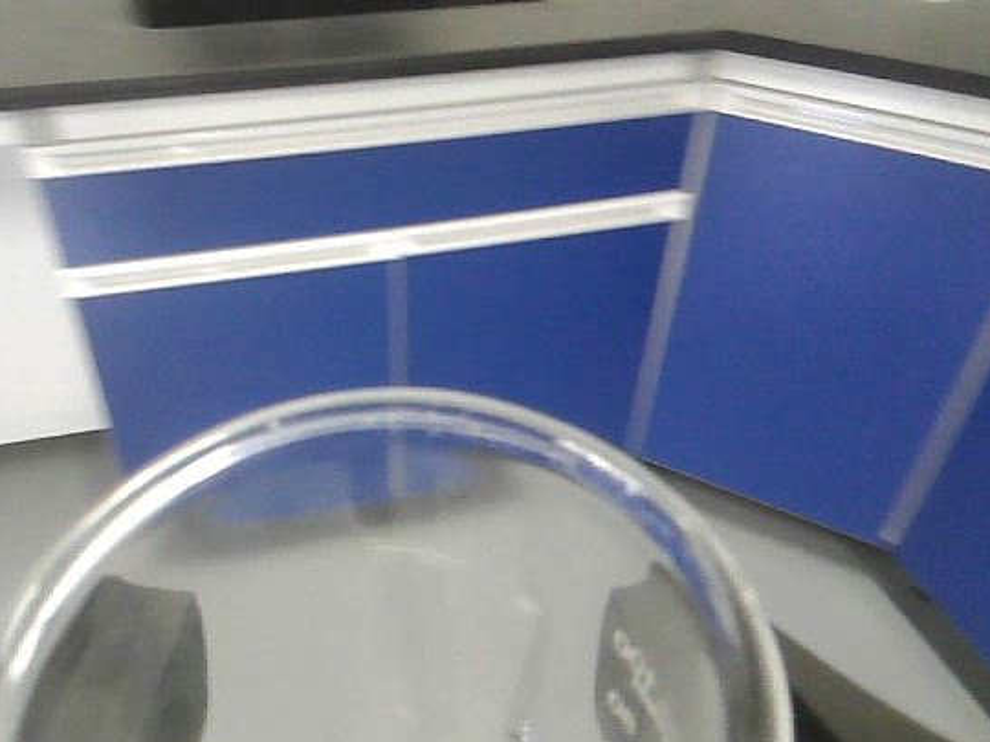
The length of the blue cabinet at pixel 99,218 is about seventy-six centimetres.
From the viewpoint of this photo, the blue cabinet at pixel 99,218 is one hundred one centimetres away.
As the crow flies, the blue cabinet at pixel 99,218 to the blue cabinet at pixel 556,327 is sixty-three centimetres.
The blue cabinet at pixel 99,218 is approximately ten centimetres in width.
